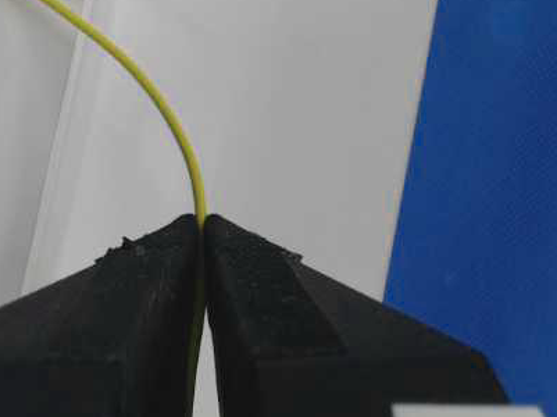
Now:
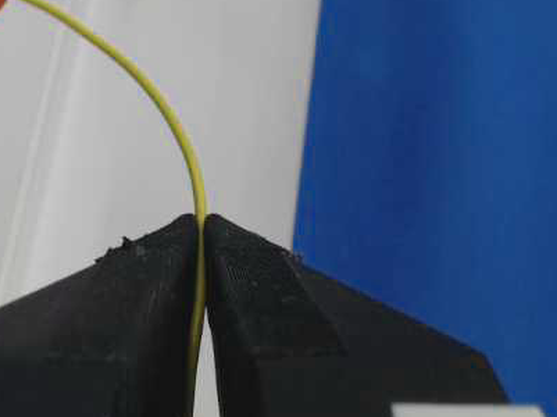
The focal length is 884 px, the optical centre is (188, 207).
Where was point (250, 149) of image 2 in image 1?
[342, 139]
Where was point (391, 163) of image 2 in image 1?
[526, 159]
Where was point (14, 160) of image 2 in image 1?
[29, 185]
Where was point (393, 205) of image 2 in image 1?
[524, 215]
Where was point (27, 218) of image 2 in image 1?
[48, 244]
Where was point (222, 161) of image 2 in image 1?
[304, 156]
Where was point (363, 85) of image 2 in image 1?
[499, 49]
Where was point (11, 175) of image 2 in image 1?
[25, 206]
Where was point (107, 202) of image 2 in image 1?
[153, 212]
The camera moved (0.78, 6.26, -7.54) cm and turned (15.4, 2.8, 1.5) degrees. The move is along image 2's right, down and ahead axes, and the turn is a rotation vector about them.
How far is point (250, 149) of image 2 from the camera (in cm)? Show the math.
Same point in image 1: (342, 139)
Lens distortion: small
Corrected for the turn = (342, 139) rotated by (-15.4, -2.8, -1.5) degrees = (301, 375)
Disparity in y = 375 - 149 = 226 px
Pixels from centre = 375 - 207 = 168 px
Depth = (focal length * move down - pixels from centre * move ahead) / disparity = (884 * 6.26 - 168 * (-7.54)) / 226 = (5533.84 - (-1266.72)) / 226 = 6800.56 / 226 = 30.1 cm
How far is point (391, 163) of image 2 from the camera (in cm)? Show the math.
Same point in image 1: (526, 159)
Lens distortion: small
Corrected for the turn = (526, 159) rotated by (-15.4, -2.8, -1.5) degrees = (485, 390)
Disparity in y = 390 - 163 = 227 px
Pixels from centre = 390 - 207 = 183 px
Depth = (focal length * move down - pixels from centre * move ahead) / disparity = (884 * 6.26 - 183 * (-7.54)) / 227 = (5533.84 - (-1379.82)) / 227 = 6913.66 / 227 = 30.5 cm
